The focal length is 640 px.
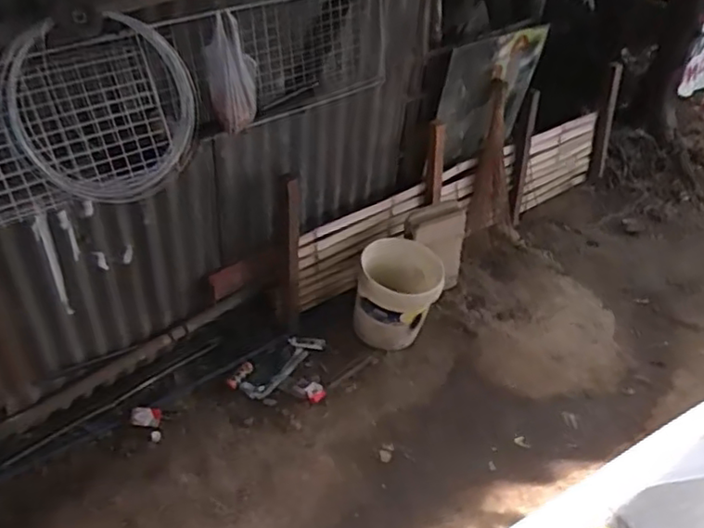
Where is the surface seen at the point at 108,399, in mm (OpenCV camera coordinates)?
(-803, 448, 2083)

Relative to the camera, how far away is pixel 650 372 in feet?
7.871

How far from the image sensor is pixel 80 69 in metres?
1.503

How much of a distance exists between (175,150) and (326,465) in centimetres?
103.4

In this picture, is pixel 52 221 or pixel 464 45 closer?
pixel 52 221

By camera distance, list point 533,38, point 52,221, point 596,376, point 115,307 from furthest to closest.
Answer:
point 533,38 > point 596,376 > point 115,307 > point 52,221

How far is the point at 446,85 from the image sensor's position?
8.006ft

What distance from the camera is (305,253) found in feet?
7.446

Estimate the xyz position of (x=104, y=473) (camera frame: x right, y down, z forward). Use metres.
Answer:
(-0.729, 0.618, 1.848)

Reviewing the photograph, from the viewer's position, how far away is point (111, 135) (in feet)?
4.981

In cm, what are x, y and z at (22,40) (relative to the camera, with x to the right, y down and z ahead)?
(-69.2, -46.7, 137.8)

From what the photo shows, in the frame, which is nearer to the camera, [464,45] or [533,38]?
[464,45]

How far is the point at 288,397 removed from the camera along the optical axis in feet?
7.063

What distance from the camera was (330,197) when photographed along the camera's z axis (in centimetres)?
233.0

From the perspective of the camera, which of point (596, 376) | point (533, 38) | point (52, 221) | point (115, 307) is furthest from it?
point (533, 38)

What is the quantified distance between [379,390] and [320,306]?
40.3cm

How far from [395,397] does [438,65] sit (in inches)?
48.24

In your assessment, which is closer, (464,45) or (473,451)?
(473,451)

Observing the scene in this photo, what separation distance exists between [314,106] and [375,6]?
33.0cm

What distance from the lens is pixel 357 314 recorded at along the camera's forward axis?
2264 millimetres

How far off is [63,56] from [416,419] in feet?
4.780

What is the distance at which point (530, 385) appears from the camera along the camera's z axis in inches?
89.38

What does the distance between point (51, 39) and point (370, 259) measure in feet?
3.935
